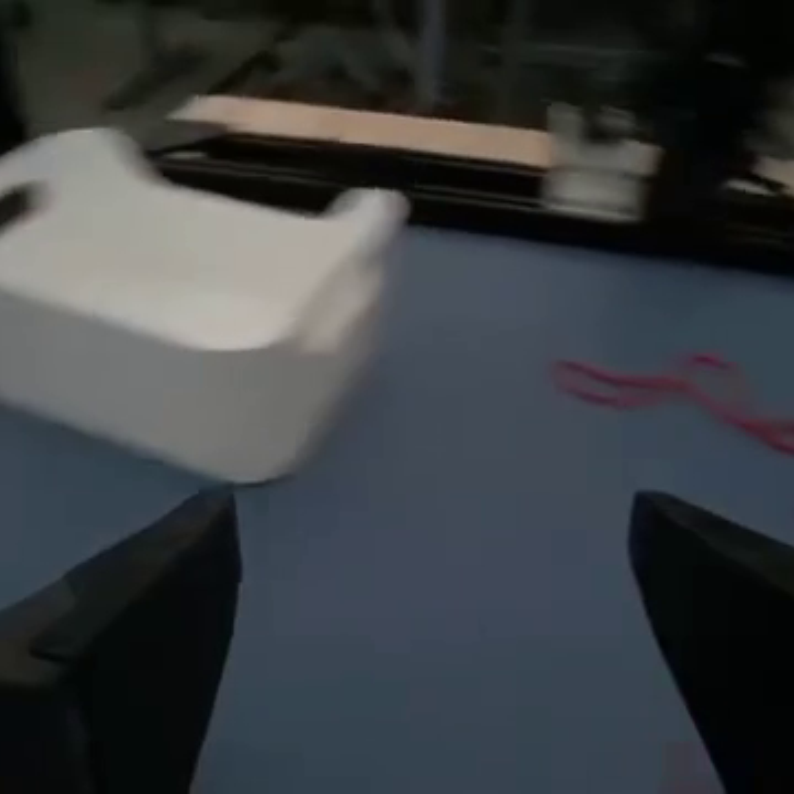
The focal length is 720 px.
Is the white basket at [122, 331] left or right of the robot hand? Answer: left
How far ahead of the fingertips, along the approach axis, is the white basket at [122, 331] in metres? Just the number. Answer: 0.155
